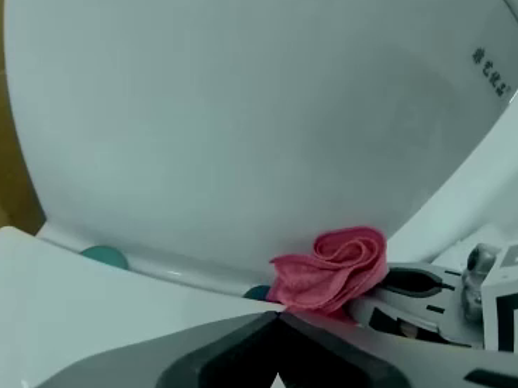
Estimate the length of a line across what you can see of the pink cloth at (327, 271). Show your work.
True size ≈ 4.9 cm
Edges: (314, 244), (343, 302)
Size in the image = √((343 - 314)² + (302 - 244)²) = 65 px
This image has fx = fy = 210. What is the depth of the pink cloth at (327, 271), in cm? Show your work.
Depth = focal length × true size / size in the image = 210 × 4.9 / 65 = 15.8 cm
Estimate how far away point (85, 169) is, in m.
0.13
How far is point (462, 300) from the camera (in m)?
0.10
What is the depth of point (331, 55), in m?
0.09
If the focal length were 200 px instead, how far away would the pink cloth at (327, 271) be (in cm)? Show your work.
Depth = focal length × true size / size in the image = 200 × 4.9 / 65 = 15.1 cm
